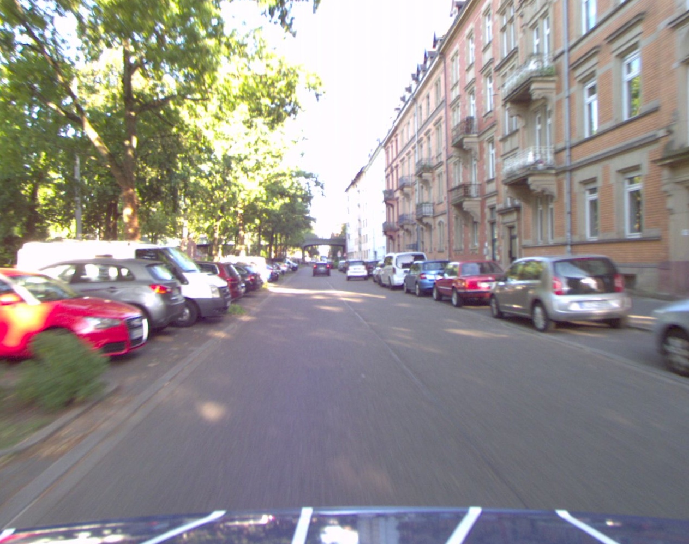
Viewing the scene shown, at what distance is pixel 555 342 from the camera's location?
9.36 metres

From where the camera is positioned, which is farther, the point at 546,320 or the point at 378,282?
the point at 378,282

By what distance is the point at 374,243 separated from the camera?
3024 inches

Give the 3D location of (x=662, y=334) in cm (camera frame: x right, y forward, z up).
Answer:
(384, 641, -75)

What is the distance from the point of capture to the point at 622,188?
1632 cm

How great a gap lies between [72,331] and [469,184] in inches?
1005

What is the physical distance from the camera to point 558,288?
9.46 m

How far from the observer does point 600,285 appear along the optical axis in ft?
31.0

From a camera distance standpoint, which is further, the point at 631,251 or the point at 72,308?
the point at 631,251

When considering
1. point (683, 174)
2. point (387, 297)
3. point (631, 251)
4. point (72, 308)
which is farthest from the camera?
point (387, 297)

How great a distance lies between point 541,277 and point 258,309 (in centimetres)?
975

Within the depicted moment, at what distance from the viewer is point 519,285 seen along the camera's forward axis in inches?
422

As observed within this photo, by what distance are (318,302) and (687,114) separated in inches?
486

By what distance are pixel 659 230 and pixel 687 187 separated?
163 centimetres

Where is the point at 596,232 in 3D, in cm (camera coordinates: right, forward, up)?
(895, 1866, 145)

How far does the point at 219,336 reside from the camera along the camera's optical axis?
10.7 m

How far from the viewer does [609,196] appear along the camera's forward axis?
16854 millimetres

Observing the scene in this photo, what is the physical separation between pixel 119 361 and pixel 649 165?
14985 mm

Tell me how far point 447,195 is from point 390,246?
2748 cm

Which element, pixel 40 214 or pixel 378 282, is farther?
pixel 378 282

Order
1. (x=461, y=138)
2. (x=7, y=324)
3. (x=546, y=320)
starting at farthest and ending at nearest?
(x=461, y=138), (x=546, y=320), (x=7, y=324)

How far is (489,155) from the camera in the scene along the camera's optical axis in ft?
91.3

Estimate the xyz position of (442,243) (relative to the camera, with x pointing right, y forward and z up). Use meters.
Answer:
(7.10, 38.05, 2.16)
